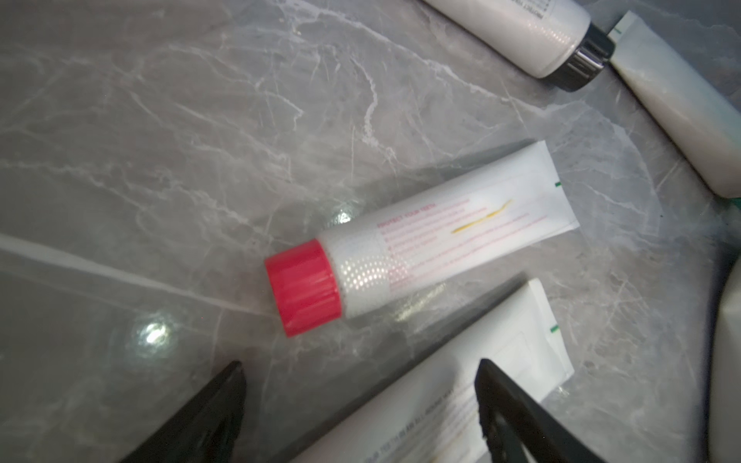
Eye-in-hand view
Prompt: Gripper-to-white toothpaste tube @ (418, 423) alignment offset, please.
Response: Right by 21 millimetres / down by 18 millimetres.

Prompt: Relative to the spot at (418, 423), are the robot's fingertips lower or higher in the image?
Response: Higher.

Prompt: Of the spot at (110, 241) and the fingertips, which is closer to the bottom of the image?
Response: The fingertips.

